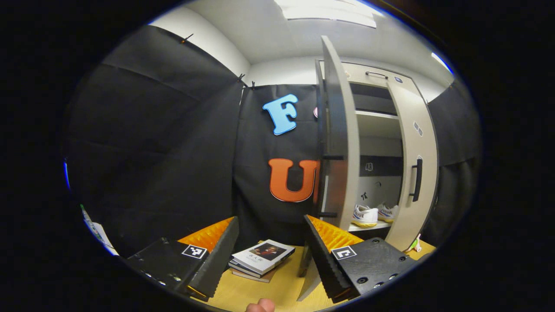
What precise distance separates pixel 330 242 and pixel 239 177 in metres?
0.805

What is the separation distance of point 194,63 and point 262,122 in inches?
24.96

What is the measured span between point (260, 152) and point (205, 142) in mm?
343

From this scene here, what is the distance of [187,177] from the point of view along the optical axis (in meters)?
0.582

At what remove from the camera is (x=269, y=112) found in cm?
94.6

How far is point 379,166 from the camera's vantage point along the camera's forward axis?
1.859 ft

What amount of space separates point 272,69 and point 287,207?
1950mm

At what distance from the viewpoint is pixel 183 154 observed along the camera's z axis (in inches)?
22.17

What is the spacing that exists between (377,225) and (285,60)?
228.3cm

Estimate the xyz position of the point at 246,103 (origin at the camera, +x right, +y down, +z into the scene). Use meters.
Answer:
(-0.221, -0.455, 0.959)

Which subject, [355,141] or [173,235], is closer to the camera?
[355,141]

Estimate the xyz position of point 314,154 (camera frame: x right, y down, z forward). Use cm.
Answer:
(23.2, -1.8, 82.7)

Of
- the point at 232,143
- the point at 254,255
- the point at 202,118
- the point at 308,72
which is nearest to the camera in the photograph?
the point at 254,255

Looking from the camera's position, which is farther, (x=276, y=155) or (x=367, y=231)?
(x=276, y=155)

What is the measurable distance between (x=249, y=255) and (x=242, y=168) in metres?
0.569

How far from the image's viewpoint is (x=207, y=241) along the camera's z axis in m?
0.082

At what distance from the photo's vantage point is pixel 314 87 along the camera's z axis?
36.00 inches

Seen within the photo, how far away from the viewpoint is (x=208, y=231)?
3.88 inches

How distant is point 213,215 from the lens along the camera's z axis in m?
0.714

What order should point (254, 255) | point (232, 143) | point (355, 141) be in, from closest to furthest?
point (355, 141), point (254, 255), point (232, 143)

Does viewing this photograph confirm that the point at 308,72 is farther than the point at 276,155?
Yes

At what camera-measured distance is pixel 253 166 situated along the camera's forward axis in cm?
84.2

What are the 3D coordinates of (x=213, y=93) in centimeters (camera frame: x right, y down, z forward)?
(-38.5, -44.1, 70.1)
